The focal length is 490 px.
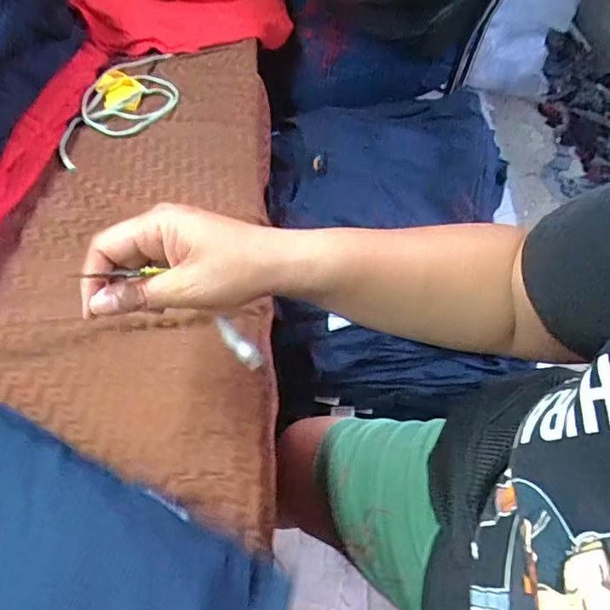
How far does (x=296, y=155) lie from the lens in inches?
31.38

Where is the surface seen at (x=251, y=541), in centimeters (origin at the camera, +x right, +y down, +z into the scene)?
(-3.6, 15.8, 32.9)

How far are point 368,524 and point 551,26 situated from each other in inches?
77.62

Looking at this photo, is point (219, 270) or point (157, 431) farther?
point (157, 431)

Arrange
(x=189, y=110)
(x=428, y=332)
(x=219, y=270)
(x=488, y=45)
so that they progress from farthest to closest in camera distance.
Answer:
(x=488, y=45) → (x=189, y=110) → (x=428, y=332) → (x=219, y=270)

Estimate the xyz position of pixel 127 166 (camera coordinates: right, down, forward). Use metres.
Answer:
(-0.207, -0.162, 0.574)

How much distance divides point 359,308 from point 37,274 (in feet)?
1.082

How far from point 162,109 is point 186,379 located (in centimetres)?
38.9

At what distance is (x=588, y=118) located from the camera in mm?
1643

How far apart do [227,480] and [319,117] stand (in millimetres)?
682

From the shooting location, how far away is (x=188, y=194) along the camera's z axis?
21.34 inches

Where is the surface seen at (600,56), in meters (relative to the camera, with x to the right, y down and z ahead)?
(1.280, -1.077, 2.133)

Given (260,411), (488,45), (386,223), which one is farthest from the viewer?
(488,45)

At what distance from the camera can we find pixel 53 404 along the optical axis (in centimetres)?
38.5

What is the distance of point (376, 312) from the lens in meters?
0.333

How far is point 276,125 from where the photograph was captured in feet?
2.841

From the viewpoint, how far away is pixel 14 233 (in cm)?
50.6

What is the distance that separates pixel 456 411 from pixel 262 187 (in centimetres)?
42.2

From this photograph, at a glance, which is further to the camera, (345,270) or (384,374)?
(384,374)

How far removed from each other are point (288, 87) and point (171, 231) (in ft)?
2.312

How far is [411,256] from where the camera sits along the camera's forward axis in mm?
317

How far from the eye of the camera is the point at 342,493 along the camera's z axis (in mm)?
535
